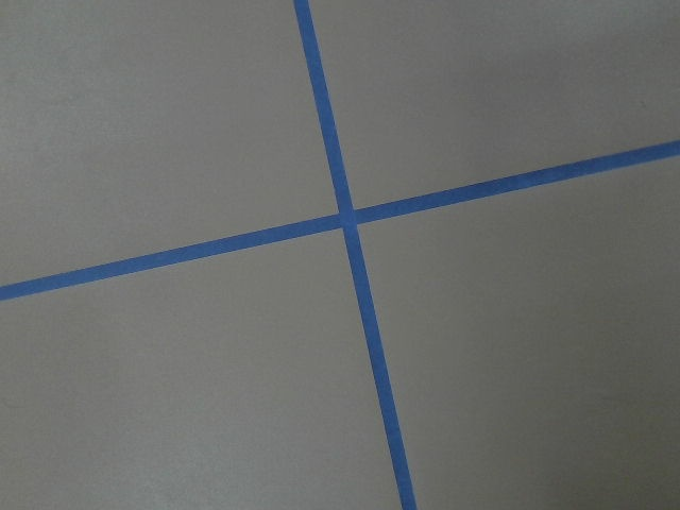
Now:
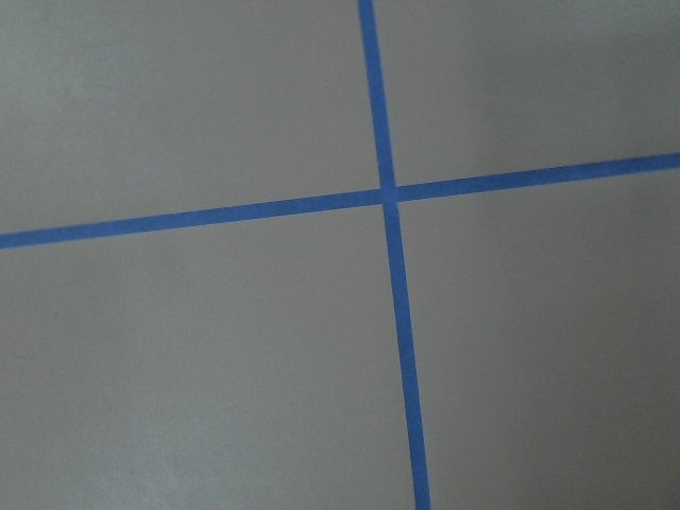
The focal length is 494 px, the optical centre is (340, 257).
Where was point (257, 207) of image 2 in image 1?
[224, 242]
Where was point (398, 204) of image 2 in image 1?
[358, 226]
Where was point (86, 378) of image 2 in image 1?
[76, 421]
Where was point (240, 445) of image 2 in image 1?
[229, 472]
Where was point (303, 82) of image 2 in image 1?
[257, 119]
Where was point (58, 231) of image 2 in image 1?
[38, 281]
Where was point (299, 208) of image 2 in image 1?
[264, 239]
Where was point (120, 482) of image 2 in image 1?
out of view
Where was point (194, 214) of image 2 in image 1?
[165, 253]
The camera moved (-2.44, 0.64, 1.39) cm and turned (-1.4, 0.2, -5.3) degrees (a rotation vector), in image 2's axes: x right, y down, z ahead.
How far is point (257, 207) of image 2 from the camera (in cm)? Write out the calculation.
Same point in image 1: (224, 242)
Lens distortion: small
With the camera's turn undone = (224, 242) rotated by (1.4, -0.2, 5.3) degrees = (224, 219)
Shift in x = 224 - 257 = -33 px
Pixels from centre = 224 - 340 = -116 px
Depth = (focal length · move right - pixels from centre · move ahead) / shift = (494 · (-2.44) - (-116) · 1.39) / (-33) = (-1205.36 - (-161.24)) / (-33) = -1044.12 / (-33) = 31.6 cm
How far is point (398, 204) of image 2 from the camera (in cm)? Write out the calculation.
Same point in image 1: (358, 226)
Lens distortion: small
With the camera's turn undone = (358, 226) rotated by (1.4, -0.2, 5.3) degrees = (360, 216)
Shift in x = 360 - 398 = -38 px
Pixels from centre = 360 - 340 = 20 px
Depth = (focal length · move right - pixels from centre · move ahead) / shift = (494 · (-2.44) - 20 · 1.39) / (-38) = (-1205.36 - 27.8) / (-38) = -1233.16 / (-38) = 32.5 cm
